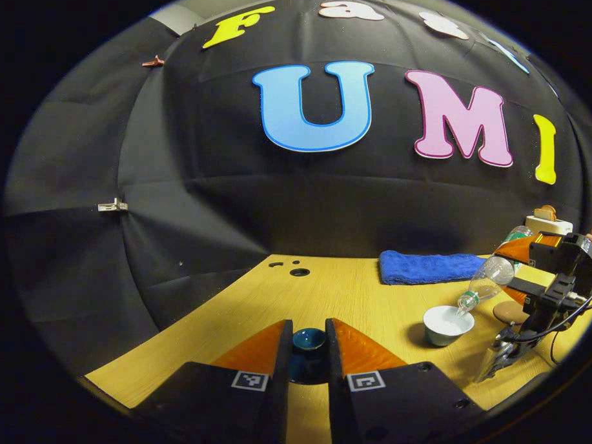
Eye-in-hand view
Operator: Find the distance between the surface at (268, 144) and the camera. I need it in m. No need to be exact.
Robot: Approximately 0.52 meters.
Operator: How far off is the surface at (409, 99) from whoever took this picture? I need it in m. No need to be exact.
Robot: 0.38 meters from the camera.
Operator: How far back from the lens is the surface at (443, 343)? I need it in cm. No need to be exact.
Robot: Maybe 18 centimeters.
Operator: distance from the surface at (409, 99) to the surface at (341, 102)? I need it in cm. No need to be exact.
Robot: It's about 18 centimeters.
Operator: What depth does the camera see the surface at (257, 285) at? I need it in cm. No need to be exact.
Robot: Looks like 49 centimeters.
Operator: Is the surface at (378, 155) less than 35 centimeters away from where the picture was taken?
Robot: nope
